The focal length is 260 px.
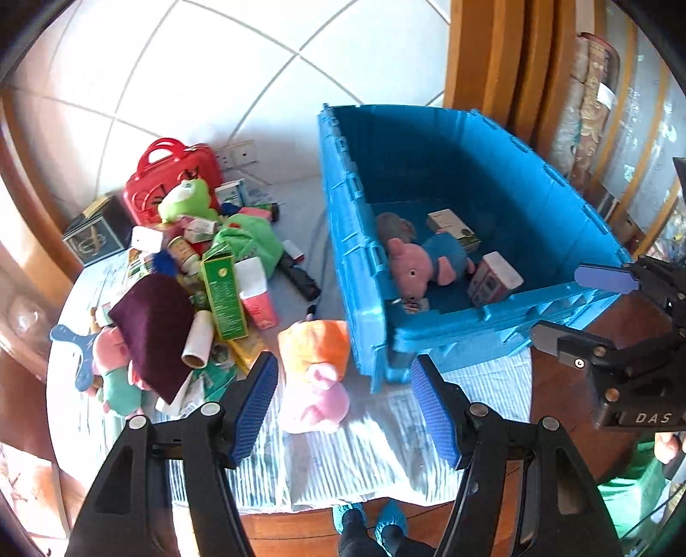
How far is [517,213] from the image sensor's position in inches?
18.04

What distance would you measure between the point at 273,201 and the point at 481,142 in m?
0.608

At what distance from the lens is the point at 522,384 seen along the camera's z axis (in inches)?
16.73

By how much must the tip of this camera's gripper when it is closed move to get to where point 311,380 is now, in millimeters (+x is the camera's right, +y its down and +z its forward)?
(-46, 106, 249)

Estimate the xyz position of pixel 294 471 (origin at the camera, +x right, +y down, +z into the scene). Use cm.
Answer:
(-7.9, 30.7, 35.6)

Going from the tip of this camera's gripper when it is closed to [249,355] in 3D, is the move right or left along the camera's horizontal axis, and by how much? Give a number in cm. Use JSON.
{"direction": "left", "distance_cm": 16.9}

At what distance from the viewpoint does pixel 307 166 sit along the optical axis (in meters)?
0.796

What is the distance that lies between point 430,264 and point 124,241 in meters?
0.957

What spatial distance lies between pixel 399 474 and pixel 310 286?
406 millimetres

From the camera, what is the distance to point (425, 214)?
0.658m

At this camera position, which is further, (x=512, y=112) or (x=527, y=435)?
(x=512, y=112)

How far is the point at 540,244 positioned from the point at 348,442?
0.521 meters

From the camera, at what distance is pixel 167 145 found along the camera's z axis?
0.504m

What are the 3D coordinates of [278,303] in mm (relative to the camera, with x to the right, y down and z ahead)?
(-136, 34, 547)

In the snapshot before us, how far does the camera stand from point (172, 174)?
539 millimetres

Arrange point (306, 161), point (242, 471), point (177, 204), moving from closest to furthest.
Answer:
point (242, 471) → point (177, 204) → point (306, 161)

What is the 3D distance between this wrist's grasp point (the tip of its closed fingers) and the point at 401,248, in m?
0.361

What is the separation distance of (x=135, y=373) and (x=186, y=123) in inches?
27.14

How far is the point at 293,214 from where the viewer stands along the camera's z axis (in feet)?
2.350

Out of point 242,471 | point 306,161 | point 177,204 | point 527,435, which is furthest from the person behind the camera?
point 306,161

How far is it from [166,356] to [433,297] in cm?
51.4

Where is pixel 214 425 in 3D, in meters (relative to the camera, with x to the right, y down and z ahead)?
(-0.041, 0.044, 0.069)

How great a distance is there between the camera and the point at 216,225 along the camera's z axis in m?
0.529

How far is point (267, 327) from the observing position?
503 millimetres

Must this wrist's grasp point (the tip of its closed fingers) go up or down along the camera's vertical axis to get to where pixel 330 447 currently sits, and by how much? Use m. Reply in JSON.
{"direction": "down", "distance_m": 0.235}

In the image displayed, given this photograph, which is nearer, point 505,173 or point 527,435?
point 527,435
